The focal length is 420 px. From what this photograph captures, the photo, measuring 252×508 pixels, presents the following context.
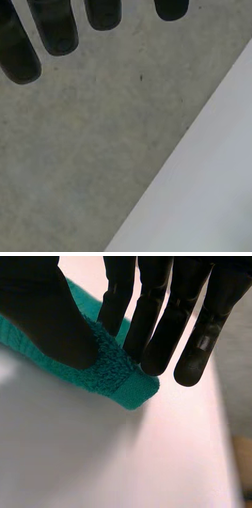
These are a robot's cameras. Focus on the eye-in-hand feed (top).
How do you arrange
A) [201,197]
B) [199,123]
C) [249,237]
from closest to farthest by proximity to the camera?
[249,237], [201,197], [199,123]

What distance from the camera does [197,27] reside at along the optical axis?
24.14 inches

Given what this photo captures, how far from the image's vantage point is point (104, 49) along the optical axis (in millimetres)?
607

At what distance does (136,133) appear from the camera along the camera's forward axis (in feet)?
2.047

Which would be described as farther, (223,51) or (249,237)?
(223,51)

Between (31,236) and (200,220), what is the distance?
31.6 centimetres

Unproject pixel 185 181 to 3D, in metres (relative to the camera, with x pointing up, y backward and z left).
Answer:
(-0.068, -0.511, -0.073)

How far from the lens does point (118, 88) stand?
2.017 ft

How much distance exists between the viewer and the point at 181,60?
61.7cm

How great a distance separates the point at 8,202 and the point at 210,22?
39.1 cm

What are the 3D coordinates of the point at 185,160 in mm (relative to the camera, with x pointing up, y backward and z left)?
(-46, -554, -79)

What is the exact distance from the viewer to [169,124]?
2.054ft

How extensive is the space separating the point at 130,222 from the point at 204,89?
0.739 feet

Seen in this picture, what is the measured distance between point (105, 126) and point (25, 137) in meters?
0.112

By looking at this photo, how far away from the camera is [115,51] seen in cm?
60.8

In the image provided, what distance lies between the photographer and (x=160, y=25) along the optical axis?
60.9cm

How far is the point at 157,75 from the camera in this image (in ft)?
2.024

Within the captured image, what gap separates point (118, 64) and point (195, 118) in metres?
0.138

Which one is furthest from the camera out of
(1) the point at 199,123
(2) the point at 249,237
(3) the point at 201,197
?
(1) the point at 199,123

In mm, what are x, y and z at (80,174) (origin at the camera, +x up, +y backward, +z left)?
(-72, -625, 65)

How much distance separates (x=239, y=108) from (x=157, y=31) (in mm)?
185

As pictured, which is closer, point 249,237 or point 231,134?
point 249,237

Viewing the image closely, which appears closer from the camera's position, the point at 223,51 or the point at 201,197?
the point at 201,197
